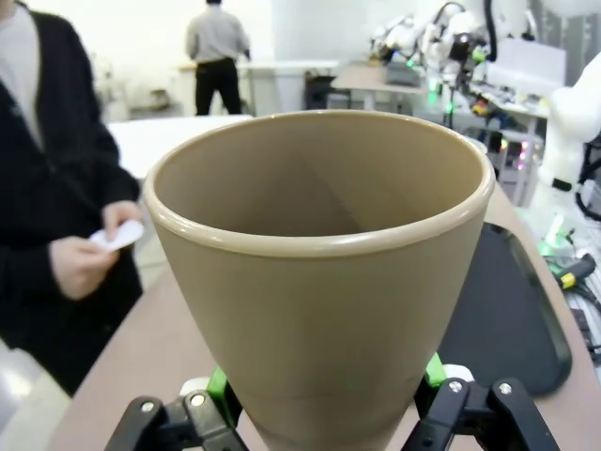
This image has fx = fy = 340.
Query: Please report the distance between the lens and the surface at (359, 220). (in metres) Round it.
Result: approx. 0.12 m
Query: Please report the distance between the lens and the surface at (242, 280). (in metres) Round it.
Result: approx. 0.06 m
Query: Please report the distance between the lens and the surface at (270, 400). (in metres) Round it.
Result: approx. 0.08 m
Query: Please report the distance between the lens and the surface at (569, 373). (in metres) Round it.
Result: approx. 0.27 m
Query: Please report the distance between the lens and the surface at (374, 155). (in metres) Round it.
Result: approx. 0.11 m
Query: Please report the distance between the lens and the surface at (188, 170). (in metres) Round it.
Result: approx. 0.09 m
